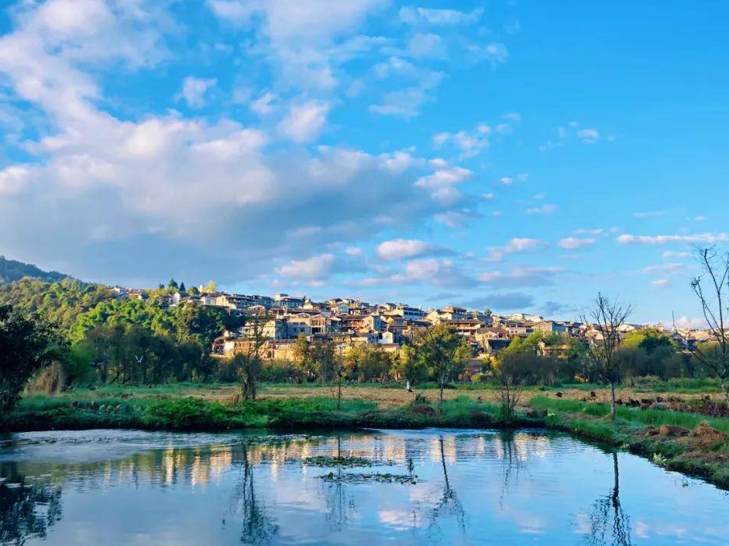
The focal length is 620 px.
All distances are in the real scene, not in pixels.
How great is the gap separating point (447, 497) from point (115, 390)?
1630 inches

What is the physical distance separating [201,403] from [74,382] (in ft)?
79.8

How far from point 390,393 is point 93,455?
37.7m

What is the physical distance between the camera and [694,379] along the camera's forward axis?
67.5 metres

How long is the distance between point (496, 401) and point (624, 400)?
9.67m

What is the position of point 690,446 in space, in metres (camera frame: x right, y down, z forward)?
(11.18, 5.97, 21.62)

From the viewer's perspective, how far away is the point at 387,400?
45.1 m

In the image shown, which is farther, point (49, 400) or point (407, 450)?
point (49, 400)

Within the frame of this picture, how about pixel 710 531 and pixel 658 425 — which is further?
pixel 658 425

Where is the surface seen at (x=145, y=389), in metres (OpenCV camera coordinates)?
(-20.02, 10.62, 56.07)

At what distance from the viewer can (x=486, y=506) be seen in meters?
15.0

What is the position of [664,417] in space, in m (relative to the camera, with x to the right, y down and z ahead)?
(13.50, 6.55, 28.39)

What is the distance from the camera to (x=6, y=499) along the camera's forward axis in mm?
14904

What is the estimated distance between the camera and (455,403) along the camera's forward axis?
130 feet

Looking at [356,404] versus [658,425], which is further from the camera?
[356,404]

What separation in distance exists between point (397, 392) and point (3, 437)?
39.6m

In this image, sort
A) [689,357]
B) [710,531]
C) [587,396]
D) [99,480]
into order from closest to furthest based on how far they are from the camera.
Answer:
[710,531], [99,480], [587,396], [689,357]

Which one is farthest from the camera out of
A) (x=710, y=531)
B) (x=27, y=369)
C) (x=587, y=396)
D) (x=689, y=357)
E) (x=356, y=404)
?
(x=689, y=357)

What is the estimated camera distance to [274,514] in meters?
13.8

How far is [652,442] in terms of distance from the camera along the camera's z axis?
23714 mm

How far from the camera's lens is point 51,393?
4331cm

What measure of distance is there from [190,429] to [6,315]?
1101 cm

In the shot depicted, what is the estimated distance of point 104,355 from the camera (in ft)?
232
